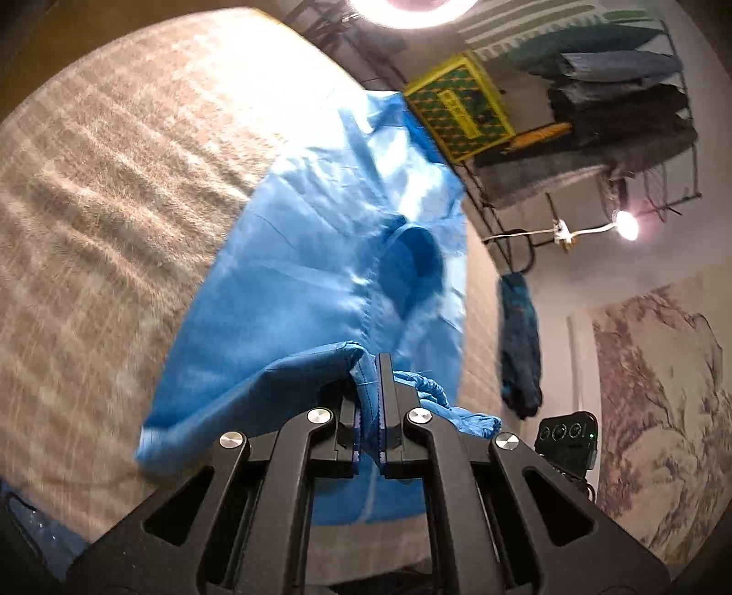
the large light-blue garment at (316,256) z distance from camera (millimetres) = 229
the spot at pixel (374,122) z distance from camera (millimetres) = 363
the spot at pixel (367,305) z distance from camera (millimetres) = 249
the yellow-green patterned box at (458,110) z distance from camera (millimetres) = 820
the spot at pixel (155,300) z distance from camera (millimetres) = 140
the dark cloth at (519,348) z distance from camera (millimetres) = 608
